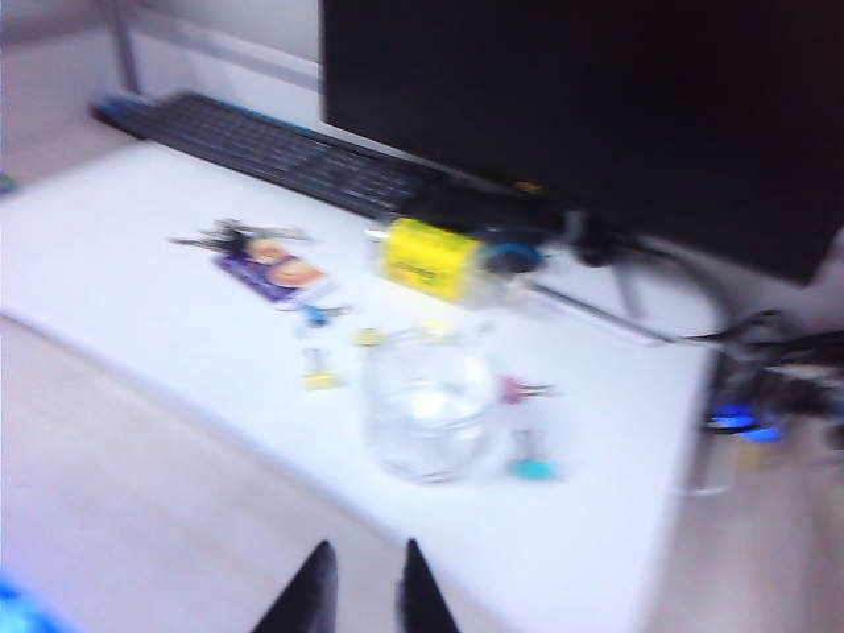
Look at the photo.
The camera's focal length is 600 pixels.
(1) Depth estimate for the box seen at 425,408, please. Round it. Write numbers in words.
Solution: Nineteen inches.
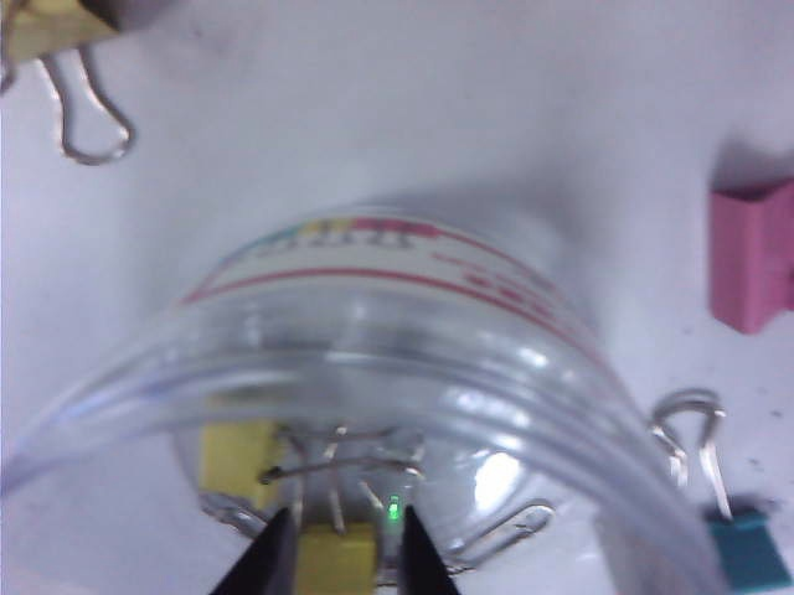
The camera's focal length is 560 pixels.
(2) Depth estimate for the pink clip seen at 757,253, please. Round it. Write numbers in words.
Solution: Four inches.
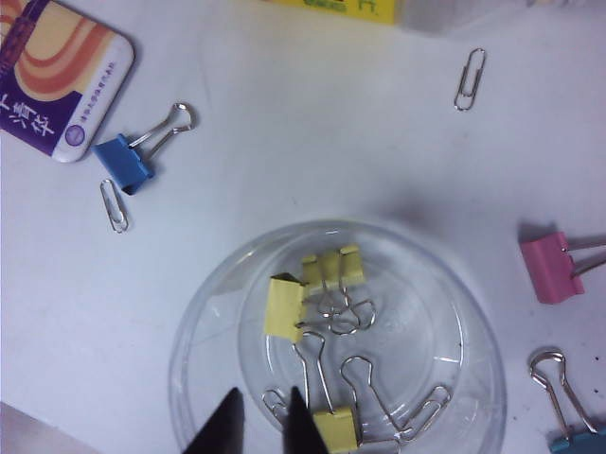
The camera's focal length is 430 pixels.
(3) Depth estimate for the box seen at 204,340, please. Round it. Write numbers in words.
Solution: Eight inches.
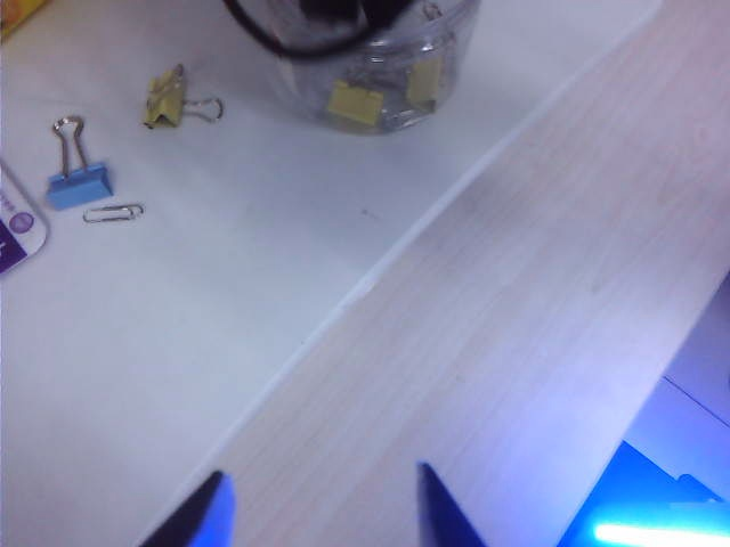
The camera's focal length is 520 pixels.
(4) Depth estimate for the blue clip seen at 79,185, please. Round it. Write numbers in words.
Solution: Ten inches.
